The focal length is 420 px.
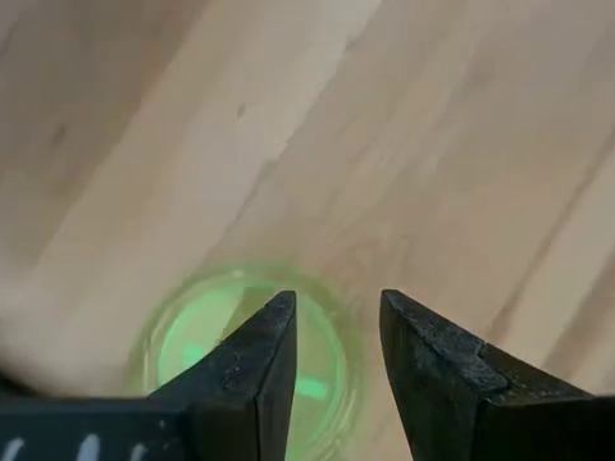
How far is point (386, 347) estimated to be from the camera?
9.7cm

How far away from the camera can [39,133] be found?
0.27m

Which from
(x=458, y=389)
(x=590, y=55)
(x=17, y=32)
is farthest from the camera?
(x=590, y=55)

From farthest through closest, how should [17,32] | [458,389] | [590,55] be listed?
[590,55] → [17,32] → [458,389]

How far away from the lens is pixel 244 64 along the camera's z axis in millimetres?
275

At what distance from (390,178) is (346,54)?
3.50 inches

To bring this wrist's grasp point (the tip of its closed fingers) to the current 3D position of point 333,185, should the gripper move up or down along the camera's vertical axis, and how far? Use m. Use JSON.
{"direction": "up", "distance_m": 0.051}

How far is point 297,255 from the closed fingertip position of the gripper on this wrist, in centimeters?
17.2

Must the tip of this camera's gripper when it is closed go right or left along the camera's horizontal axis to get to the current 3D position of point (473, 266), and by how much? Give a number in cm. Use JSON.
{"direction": "right", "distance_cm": 10.6}

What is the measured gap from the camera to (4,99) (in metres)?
0.26

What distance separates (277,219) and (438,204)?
0.11m

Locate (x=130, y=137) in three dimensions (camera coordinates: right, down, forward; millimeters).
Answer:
(-115, -60, 270)

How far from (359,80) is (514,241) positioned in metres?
0.16

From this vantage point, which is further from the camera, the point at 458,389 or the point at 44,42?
the point at 44,42

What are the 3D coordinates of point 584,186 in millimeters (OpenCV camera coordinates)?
(199, -32, 295)

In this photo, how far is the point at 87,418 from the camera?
3.5 cm

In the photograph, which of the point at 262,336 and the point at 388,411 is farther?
the point at 388,411

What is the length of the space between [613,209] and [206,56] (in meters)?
0.30

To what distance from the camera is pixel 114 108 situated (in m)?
0.27

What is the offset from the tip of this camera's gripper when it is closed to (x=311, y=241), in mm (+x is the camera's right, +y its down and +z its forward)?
(-7, -13, 171)

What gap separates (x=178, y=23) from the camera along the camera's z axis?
0.27 m

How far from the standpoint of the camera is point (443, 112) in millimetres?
287

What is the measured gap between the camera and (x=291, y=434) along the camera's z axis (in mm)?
281

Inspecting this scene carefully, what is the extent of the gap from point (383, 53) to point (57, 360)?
29.8cm

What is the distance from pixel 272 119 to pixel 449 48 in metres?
0.13

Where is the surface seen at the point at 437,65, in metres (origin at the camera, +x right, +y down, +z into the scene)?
(0.090, -0.114, 0.286)
